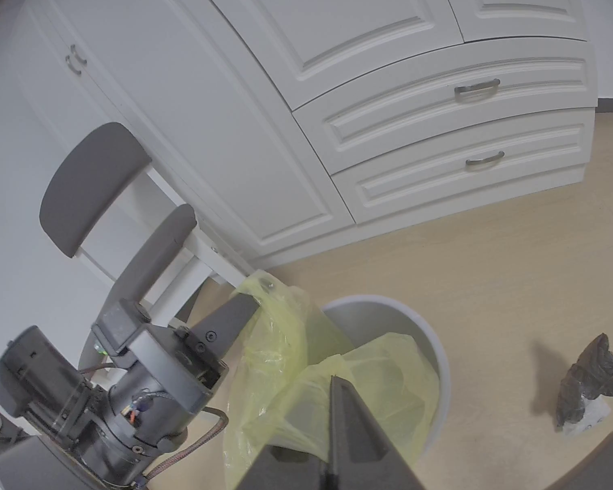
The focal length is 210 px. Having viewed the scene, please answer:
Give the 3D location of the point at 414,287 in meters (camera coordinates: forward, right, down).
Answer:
(0.479, 0.272, 0.103)

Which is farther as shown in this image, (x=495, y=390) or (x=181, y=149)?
(x=181, y=149)

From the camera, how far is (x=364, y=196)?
1.886ft

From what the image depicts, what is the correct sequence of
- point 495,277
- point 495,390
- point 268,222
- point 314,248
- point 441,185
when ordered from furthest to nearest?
1. point 314,248
2. point 268,222
3. point 441,185
4. point 495,277
5. point 495,390

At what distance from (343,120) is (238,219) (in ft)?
1.473

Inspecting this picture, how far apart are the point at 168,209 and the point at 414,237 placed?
0.848m

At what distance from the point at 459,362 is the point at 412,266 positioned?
0.277 metres

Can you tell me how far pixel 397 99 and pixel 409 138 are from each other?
0.093 metres

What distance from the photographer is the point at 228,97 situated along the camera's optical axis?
43.1cm

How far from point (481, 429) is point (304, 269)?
0.680 meters

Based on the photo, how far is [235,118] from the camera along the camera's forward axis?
46.7 cm

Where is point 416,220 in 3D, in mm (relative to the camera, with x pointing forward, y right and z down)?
(601, 339, -83)

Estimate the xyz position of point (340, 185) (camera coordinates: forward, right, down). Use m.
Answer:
(0.561, 0.090, -0.162)

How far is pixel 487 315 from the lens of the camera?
1.087ft

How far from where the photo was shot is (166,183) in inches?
21.68

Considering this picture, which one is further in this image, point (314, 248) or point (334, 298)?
point (314, 248)

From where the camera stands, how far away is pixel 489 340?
0.298 metres

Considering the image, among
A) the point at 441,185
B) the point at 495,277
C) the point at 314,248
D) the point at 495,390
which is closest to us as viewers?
the point at 495,390

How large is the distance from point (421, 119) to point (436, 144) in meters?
0.073

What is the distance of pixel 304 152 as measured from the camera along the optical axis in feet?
1.680

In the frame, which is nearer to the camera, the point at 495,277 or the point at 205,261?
the point at 205,261

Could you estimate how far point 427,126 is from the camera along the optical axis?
403mm

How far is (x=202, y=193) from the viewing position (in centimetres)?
64.5
